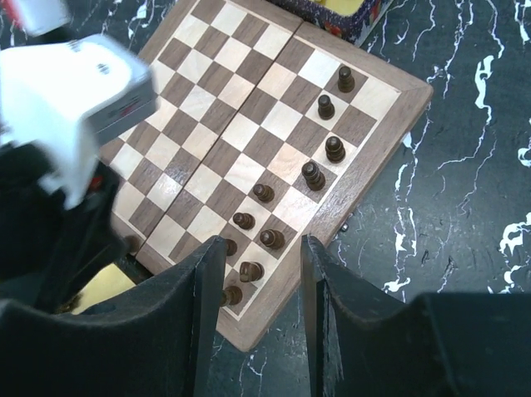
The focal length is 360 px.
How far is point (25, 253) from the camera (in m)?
0.174
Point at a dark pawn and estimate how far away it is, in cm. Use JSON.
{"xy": [326, 110], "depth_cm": 31.6}
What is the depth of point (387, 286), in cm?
31.9
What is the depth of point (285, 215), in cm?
32.5
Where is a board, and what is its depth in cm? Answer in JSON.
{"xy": [275, 133], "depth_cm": 34.1}
